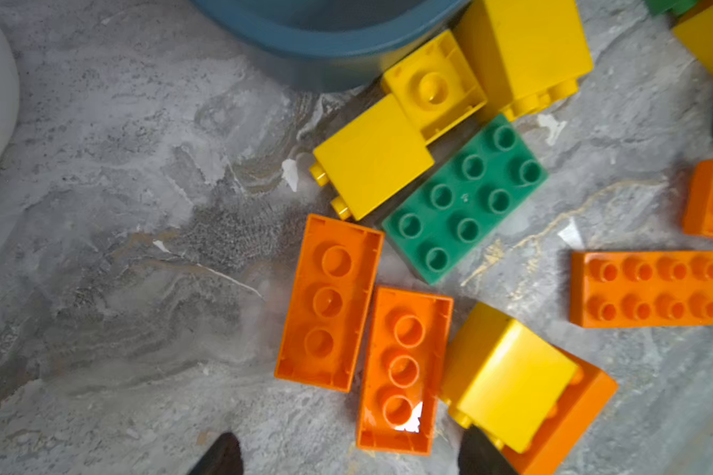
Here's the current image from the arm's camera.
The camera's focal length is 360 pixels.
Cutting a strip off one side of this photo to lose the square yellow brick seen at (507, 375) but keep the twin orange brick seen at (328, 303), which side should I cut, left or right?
Right
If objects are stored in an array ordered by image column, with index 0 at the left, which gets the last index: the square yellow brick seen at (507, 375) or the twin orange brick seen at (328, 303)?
The square yellow brick
